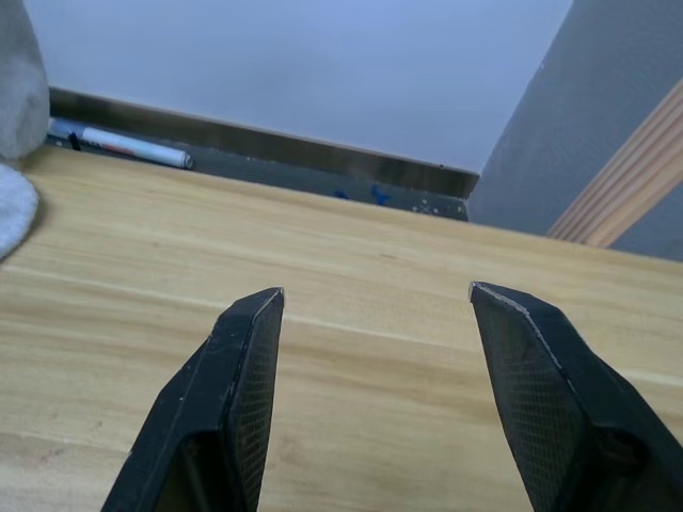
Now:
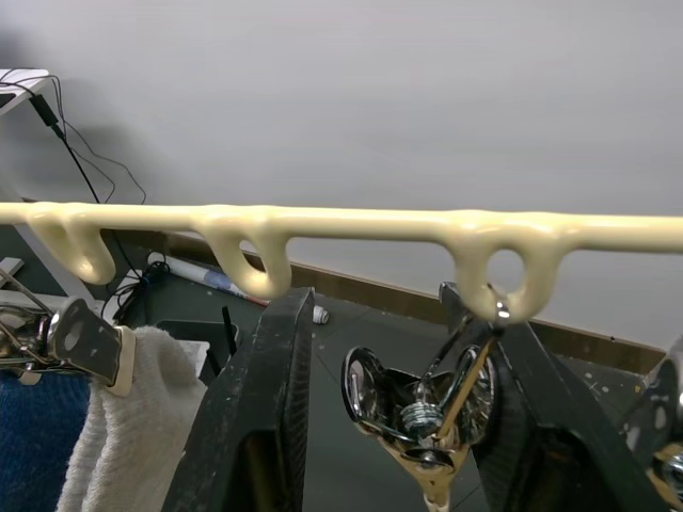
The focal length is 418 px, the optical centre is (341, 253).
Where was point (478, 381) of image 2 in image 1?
on the gripper
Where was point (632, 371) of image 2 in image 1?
[457, 197]
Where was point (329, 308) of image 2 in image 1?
[193, 155]
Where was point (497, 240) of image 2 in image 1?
moved
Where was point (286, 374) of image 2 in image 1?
on the gripper
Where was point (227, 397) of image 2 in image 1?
on the gripper
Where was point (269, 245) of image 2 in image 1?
moved
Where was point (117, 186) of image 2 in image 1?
out of view
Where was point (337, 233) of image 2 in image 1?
moved
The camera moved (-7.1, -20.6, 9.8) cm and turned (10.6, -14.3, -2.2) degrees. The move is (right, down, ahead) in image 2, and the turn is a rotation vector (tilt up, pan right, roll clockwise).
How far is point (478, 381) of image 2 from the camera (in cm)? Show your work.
In image 1: it moves with the camera, so can't triangulate
Depth ~ 7.4 cm
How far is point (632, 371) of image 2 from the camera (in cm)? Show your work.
In image 1: (457, 197)
Lens distortion: small
With the camera's turn undone = (457, 197) rotated by (-10.6, 14.3, 2.2) degrees = (580, 280)
Parallax in y = 280 - 371 = -91 px
Pixels from centre = 280 - 253 = 27 px
Depth = (focal length * move down - pixels from centre * move ahead) / parallax = (418 * (-20.6) - 27 * 9.8) / (-91) = (-8610.8 - 264.6) / (-91) = -8875.4 / (-91) = 97.5 cm
